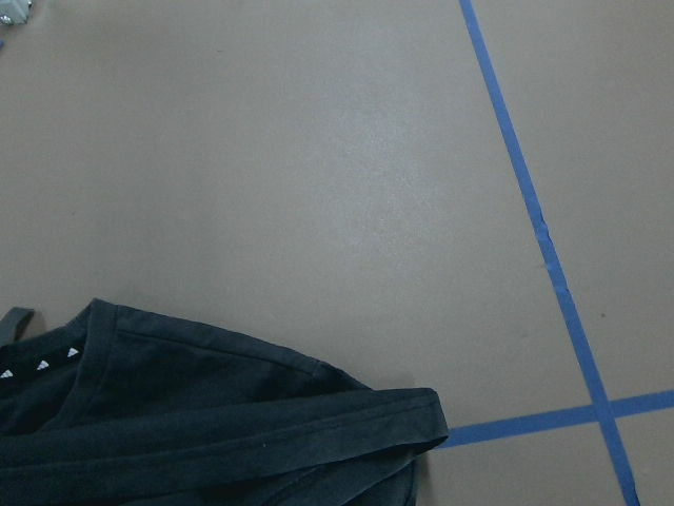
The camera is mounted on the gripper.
How far is the surface at <129, 483> from me, looking through this camera? Answer: 267 mm
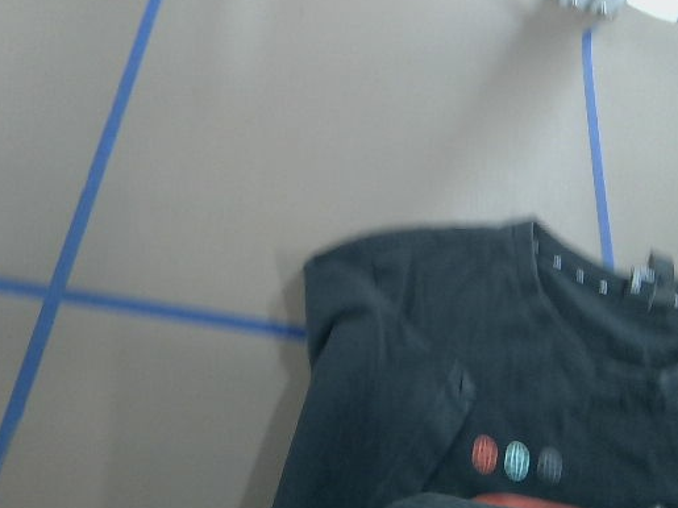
How far is the surface at <554, 311> from me, looking through this camera? Answer: 391 mm
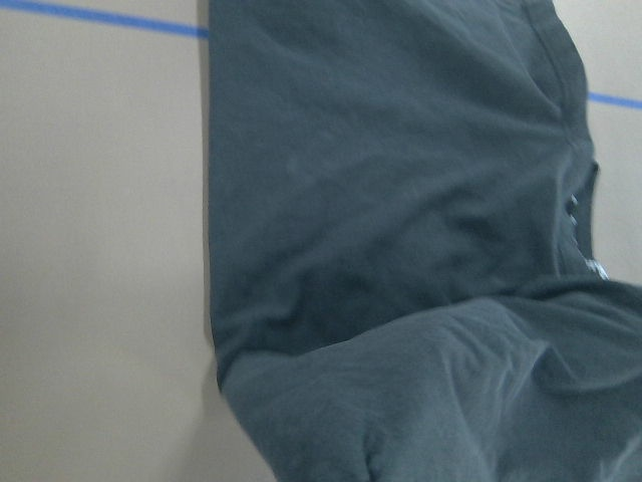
How far is the surface at <295, 38> from me, looking through this camera? Answer: 383 mm
